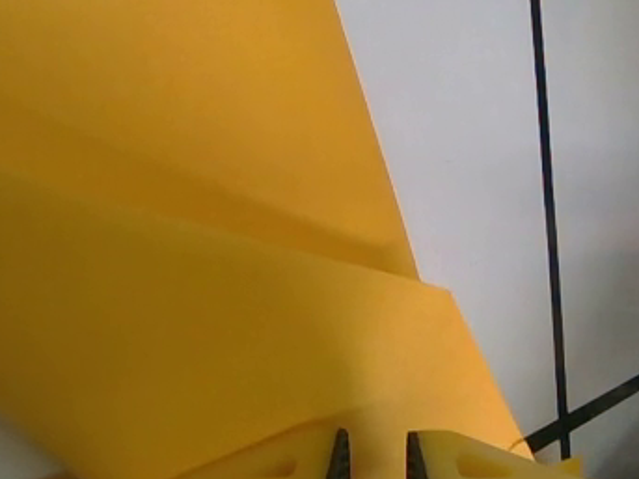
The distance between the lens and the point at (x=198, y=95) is 88 millimetres.
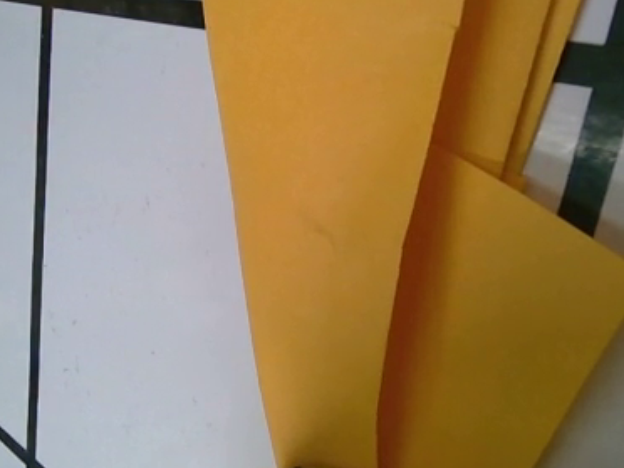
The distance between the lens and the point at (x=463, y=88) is 71 millimetres.
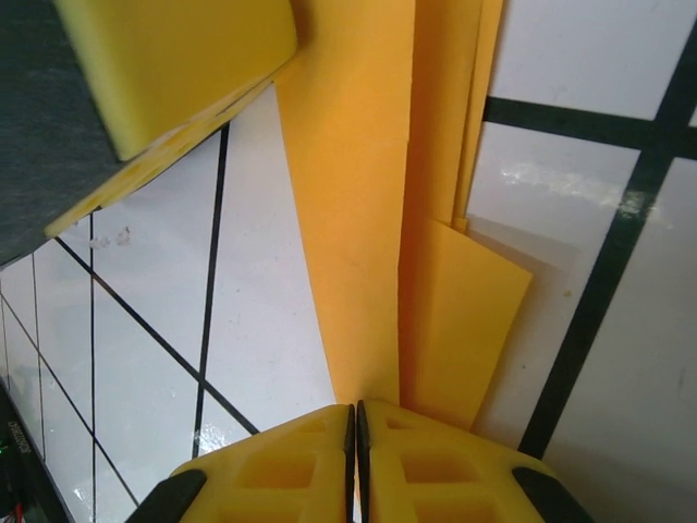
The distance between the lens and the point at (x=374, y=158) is 78 millimetres.
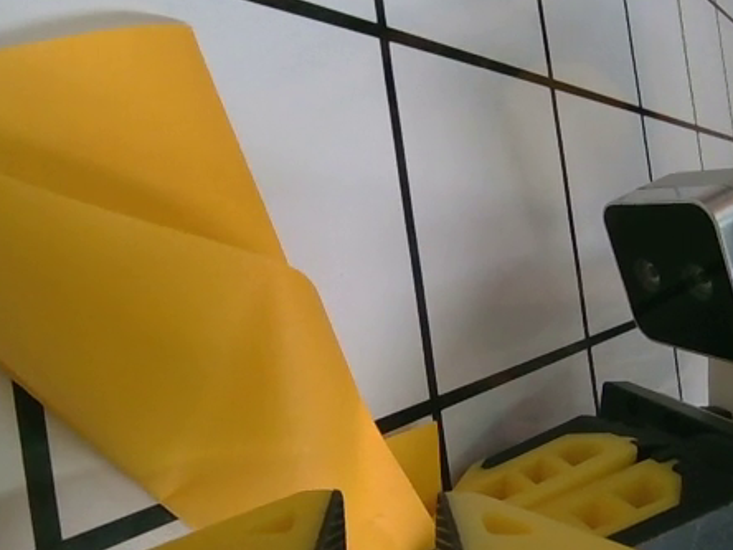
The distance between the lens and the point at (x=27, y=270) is 98 millimetres.
